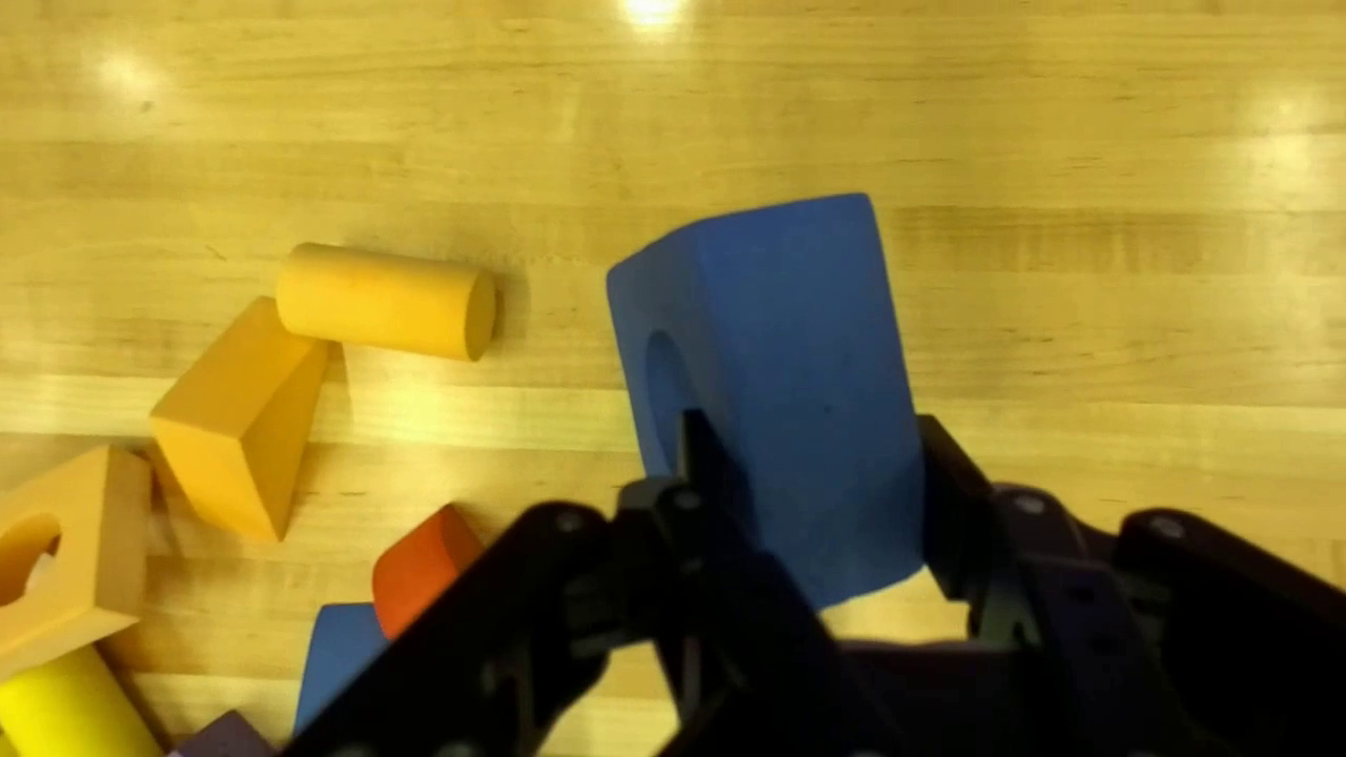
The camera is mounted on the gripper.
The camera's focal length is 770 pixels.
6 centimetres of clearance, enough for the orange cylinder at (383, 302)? yes
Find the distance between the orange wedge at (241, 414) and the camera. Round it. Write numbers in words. twenty-nine centimetres
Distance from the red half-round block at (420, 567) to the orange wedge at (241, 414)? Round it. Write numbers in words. nine centimetres
